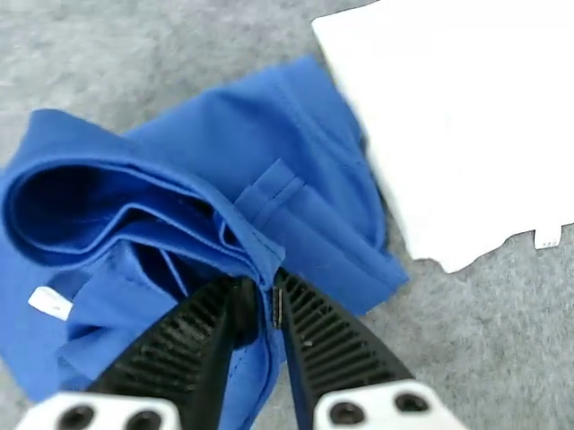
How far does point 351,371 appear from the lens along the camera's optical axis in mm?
86

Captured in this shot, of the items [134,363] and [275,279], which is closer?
[134,363]

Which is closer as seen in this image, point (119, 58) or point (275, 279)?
point (275, 279)

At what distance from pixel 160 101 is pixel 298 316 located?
0.489ft

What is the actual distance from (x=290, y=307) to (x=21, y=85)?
19.5 centimetres

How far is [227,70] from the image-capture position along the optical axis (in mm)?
211

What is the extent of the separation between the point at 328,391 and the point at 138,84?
0.183 meters

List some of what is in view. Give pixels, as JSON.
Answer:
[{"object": "blue shirt", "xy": [296, 161]}]

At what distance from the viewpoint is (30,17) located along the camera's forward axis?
21.5 centimetres

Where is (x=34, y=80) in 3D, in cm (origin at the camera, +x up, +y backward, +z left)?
(6.8, -21.4, 12.6)

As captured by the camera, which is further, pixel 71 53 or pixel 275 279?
pixel 71 53

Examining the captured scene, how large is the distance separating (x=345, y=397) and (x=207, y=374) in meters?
0.030

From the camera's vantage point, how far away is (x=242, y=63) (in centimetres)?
21.0

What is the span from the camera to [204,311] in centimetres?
10.6

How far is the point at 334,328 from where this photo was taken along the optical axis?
100 mm

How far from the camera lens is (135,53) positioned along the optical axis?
0.694 feet

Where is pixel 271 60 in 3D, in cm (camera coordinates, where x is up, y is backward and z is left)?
(7.7, -20.9, 0.2)

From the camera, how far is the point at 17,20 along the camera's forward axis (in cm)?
21.5
